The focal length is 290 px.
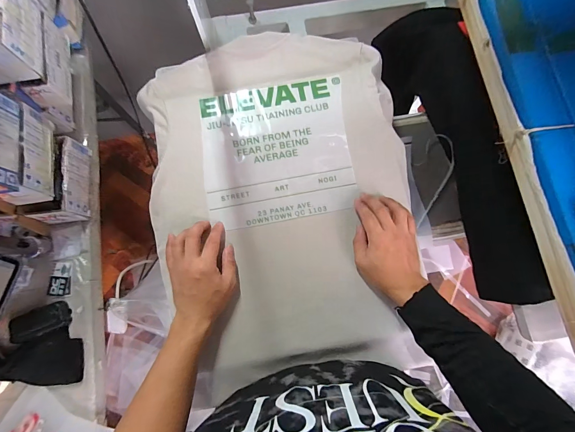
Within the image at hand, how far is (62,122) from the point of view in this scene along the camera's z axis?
0.617 meters

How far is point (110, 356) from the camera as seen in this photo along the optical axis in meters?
1.304

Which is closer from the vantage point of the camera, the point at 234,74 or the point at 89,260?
the point at 234,74

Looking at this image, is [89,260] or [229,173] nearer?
[229,173]

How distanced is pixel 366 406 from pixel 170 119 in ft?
1.681

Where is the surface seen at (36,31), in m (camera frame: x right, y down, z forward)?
(-0.431, -0.317, 0.506)

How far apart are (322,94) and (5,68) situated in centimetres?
52.6

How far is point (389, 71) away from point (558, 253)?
534 millimetres

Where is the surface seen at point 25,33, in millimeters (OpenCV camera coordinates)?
(-427, -297, 479)

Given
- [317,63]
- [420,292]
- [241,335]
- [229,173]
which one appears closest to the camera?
[420,292]

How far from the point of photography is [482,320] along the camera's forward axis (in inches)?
52.13

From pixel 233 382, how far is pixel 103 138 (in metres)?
1.315

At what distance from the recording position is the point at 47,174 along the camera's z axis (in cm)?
53.7

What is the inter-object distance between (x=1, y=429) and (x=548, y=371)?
1751 mm

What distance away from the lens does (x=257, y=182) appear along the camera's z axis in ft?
1.644

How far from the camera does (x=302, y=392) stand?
33.4cm

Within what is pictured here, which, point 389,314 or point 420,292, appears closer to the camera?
point 420,292

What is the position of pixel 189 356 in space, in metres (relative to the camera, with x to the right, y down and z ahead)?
(-0.129, 0.185, 0.389)

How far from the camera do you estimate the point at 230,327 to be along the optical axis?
452 millimetres

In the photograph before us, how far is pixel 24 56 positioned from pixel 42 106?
12.9 centimetres

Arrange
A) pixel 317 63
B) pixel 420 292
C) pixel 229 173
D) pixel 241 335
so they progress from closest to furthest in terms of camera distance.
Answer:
pixel 420 292, pixel 241 335, pixel 229 173, pixel 317 63

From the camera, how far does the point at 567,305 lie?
38.6cm

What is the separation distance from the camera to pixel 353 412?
28.4 centimetres
